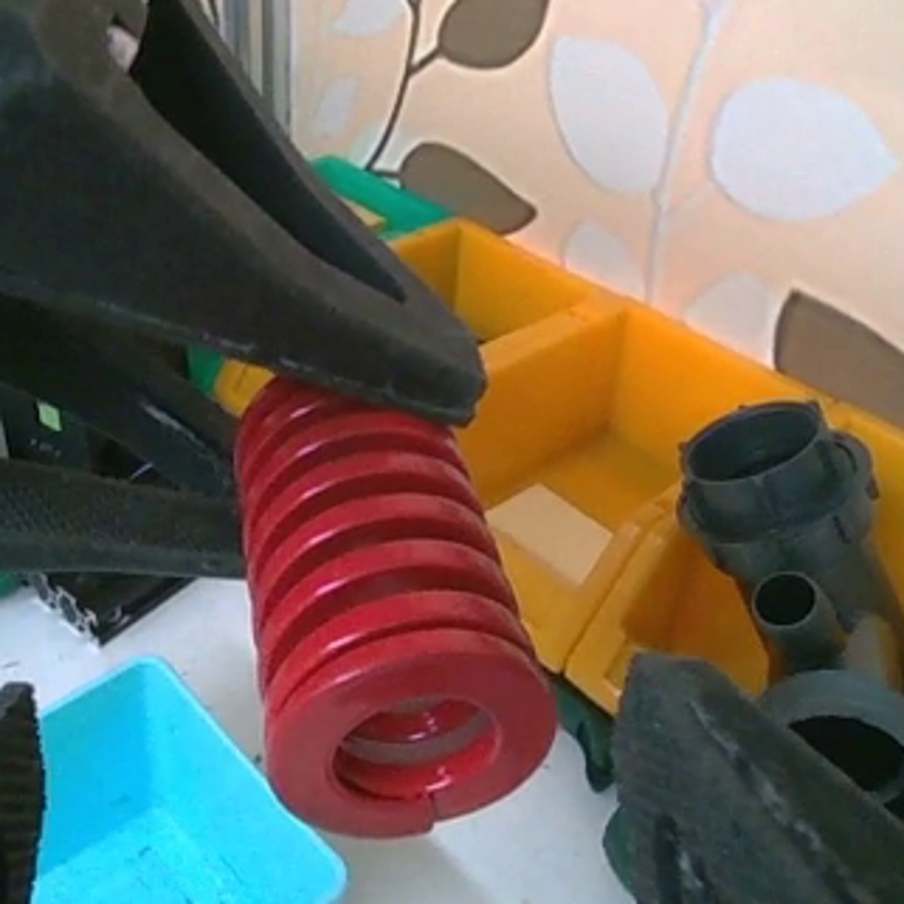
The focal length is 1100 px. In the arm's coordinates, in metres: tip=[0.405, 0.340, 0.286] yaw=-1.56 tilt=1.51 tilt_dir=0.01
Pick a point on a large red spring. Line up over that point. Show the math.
Large red spring: pixel (406, 697)
Where the gripper would land: (311, 743)
Gap right in the image: about 0.009 m
Gap up in the image: about 0.005 m
Image right, in the arm's axes = (cos(yaw), sin(yaw)) = (cos(-1.56), sin(-1.56)) = (0.011, -1.000)
Image up, in the arm's axes = (-sin(yaw), cos(yaw)) = (1.000, 0.011)
Move = gap right * image right + gap up * image up = 0.009 * (0.011, -1.000) + 0.005 * (1.000, 0.011) = (0.005, -0.009) m
Goal = tip + move = (0.405, 0.340) + (0.005, -0.009) = (0.410, 0.331) m
Distance to move = sqrt(0.005^2 + (-0.009)^2) = 0.010 m
Already lined up (within 0.02 m)? 0.010 < 0.02, so yes
